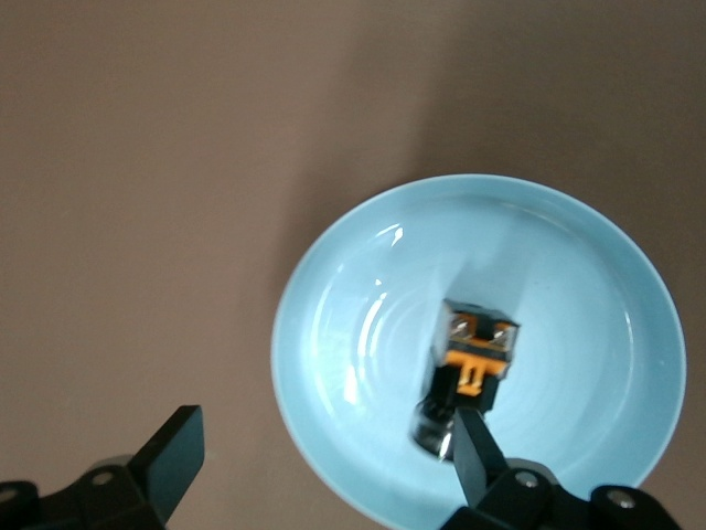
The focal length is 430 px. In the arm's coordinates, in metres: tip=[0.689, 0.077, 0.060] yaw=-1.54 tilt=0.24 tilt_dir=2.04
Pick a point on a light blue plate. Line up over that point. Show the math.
Light blue plate: at (591, 392)
Going straight down, the gripper lands at: (359, 372)
Offset right in the image: about 0.111 m
Offset up in the image: about -0.004 m
Image right, in the arm's axes = (cos(yaw), sin(yaw)) = (cos(-1.54), sin(-1.54)) = (0.031, -1.000)
Image up, in the arm's axes = (-sin(yaw), cos(yaw)) = (1.000, 0.031)
Move = offset right * image right + offset up * image up = 0.111 * (0.031, -1.000) + (-0.004) * (1.000, 0.031) = (-0.001, -0.111) m
New position = tip + move = (0.689, 0.077) + (-0.001, -0.111) = (0.688, -0.034) m
Length of the move = sqrt((-0.001)^2 + (-0.111)^2) = 0.111 m
Lined up already (within 0.02 m)? 0.111 >= 0.02, so no
